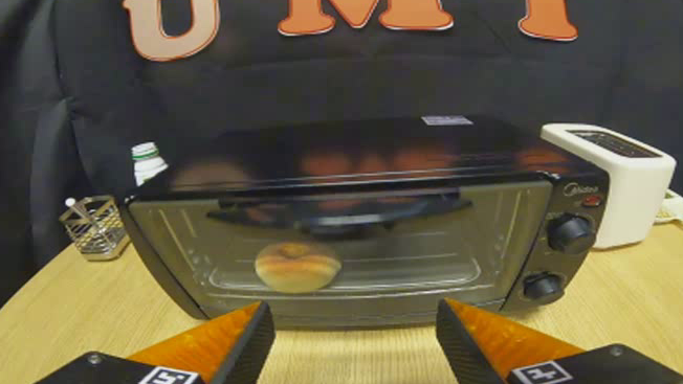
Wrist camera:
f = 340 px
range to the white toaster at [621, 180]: 33.7 cm
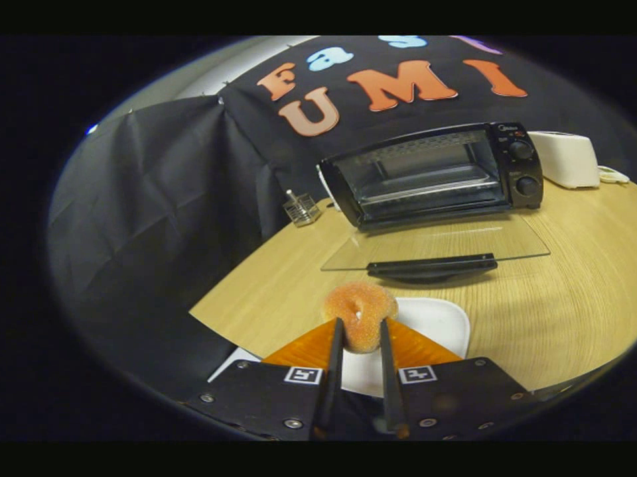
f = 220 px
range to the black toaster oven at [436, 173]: 40.8 cm
